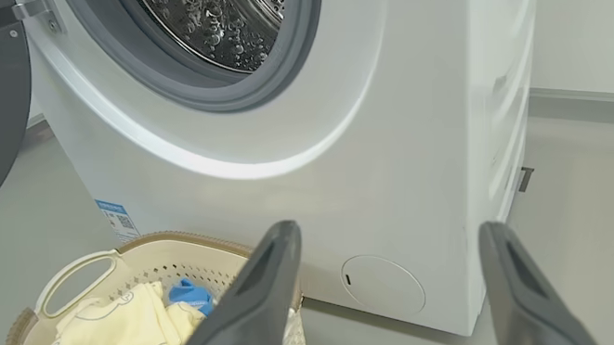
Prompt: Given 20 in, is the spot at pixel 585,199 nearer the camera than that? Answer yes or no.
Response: No.

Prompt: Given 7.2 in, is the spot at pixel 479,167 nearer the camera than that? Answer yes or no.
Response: No.

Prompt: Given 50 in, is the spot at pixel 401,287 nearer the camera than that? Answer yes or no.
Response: Yes.

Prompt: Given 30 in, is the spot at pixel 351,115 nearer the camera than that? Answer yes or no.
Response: Yes.

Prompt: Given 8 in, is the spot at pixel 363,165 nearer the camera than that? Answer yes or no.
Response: No.

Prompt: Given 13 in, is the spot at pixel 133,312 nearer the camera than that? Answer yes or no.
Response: No.

